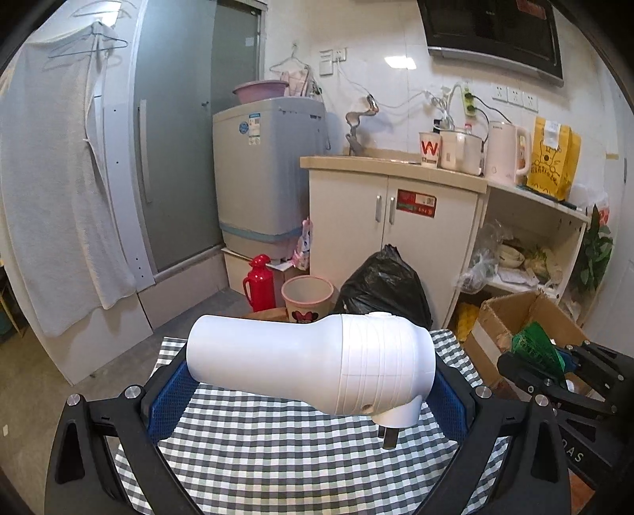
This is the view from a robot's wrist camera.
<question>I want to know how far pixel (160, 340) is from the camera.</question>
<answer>43.1 in.</answer>
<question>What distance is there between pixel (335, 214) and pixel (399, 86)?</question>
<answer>31.3 in.</answer>
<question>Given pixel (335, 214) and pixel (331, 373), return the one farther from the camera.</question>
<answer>Pixel (335, 214).</answer>
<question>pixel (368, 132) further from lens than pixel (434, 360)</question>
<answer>Yes.</answer>
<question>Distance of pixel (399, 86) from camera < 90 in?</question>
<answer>Yes.</answer>
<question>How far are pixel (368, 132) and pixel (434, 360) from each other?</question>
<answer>52.7 in.</answer>
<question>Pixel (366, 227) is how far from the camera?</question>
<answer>37.1 in.</answer>
